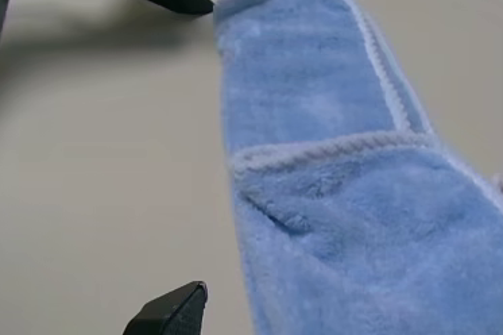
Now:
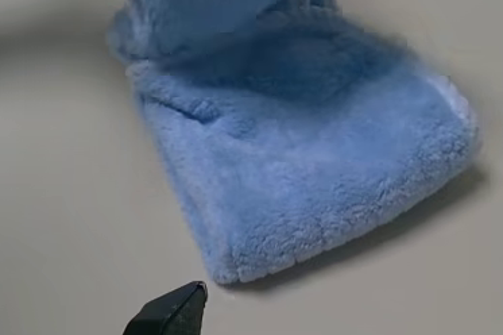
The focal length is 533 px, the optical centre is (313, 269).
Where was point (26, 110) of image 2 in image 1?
[123, 176]
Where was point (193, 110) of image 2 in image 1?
[285, 220]
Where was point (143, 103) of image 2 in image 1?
[238, 200]
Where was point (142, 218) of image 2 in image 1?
[212, 318]
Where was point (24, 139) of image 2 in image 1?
[116, 208]
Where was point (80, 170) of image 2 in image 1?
[162, 252]
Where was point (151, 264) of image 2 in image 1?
out of view
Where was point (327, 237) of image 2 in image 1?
out of view
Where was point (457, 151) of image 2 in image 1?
out of view
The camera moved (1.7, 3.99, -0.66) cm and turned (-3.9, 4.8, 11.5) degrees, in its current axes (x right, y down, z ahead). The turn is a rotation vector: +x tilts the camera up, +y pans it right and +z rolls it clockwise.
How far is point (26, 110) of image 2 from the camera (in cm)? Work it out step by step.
Same point in image 1: (123, 176)
Lens distortion: small
Without the rotation = (123, 176) rotated by (3.9, -4.8, -11.5) degrees = (49, 181)
Parallax in y = 181 - 110 = 71 px
Pixels from centre = 181 - 269 = -88 px
Depth = (focal length · move down - pixels from centre · move ahead) / parallax = (533 · 3.99 - (-88) · (-0.66)) / 71 = (2126.67 - 58.08) / 71 = 2068.59 / 71 = 29.1 cm
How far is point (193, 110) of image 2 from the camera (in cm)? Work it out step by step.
Same point in image 1: (285, 220)
Lens distortion: small
Without the rotation = (285, 220) rotated by (3.9, -4.8, -11.5) degrees = (227, 194)
Parallax in y = 194 - 110 = 84 px
Pixels from centre = 194 - 269 = -75 px
Depth = (focal length · move down - pixels from centre · move ahead) / parallax = (533 · 3.99 - (-75) · (-0.66)) / 84 = (2126.67 - 49.5) / 84 = 2077.17 / 84 = 24.7 cm
